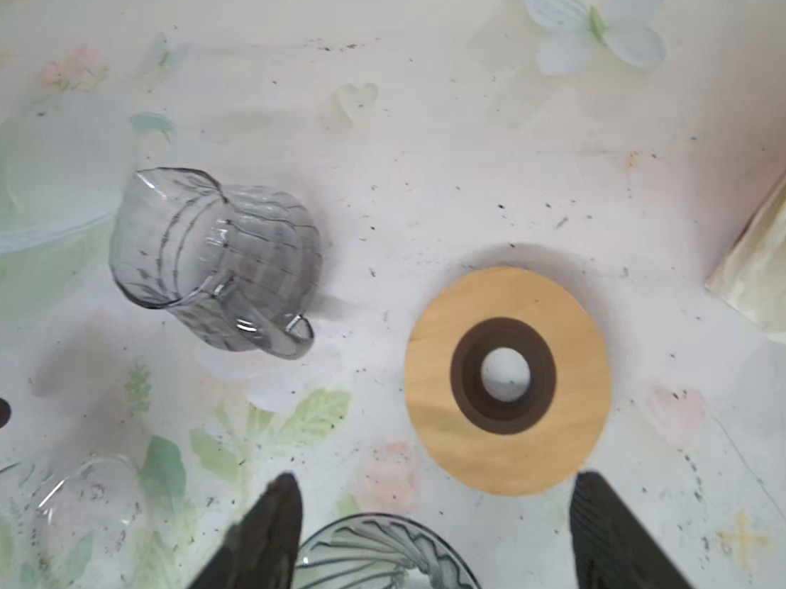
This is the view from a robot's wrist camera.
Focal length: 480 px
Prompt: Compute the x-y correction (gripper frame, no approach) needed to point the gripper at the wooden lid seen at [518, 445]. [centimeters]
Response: 4.8 centimeters right, then 13.4 centimeters down

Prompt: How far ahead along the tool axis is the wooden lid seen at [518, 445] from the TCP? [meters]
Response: roughly 0.124 meters

